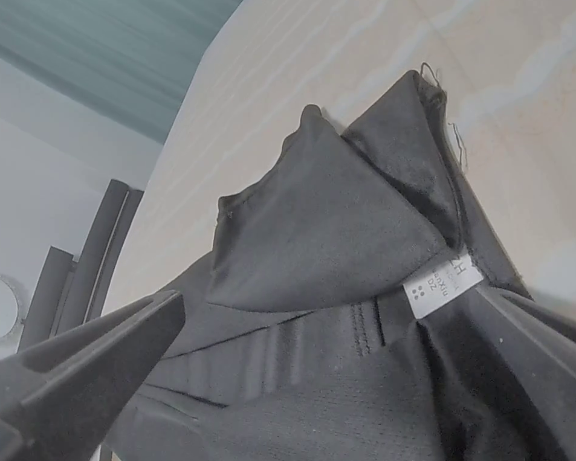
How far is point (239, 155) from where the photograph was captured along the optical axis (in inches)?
13.30

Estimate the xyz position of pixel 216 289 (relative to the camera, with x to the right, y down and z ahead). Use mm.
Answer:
(-54, 46, 244)

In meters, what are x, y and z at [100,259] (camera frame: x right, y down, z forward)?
(-1.281, 0.252, 2.050)

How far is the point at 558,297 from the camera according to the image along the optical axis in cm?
7.7

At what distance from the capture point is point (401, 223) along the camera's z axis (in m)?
0.112

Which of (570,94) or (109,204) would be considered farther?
(109,204)

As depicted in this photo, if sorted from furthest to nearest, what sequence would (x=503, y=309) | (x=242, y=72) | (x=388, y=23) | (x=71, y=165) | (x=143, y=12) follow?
1. (x=71, y=165)
2. (x=143, y=12)
3. (x=242, y=72)
4. (x=388, y=23)
5. (x=503, y=309)

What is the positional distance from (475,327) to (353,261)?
0.053m

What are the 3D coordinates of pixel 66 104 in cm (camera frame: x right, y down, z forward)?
(-178.5, -87.2, 207.6)

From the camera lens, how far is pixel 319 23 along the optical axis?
29.1cm

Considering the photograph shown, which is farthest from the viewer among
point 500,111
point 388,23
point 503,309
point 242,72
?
point 242,72

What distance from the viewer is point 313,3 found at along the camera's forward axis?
0.332m

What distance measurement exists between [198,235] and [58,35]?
7.344ft

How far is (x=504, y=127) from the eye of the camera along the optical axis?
0.103 m

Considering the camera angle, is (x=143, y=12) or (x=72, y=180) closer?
(x=143, y=12)

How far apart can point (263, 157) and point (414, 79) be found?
0.558ft

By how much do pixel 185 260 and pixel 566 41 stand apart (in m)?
0.389

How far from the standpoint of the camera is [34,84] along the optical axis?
1908 millimetres

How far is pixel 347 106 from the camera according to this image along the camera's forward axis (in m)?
0.199

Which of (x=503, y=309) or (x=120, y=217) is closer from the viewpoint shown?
(x=503, y=309)

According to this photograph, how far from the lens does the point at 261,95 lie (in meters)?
0.355

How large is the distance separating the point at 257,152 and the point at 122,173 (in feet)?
7.927

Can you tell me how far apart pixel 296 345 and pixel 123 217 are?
2.386m
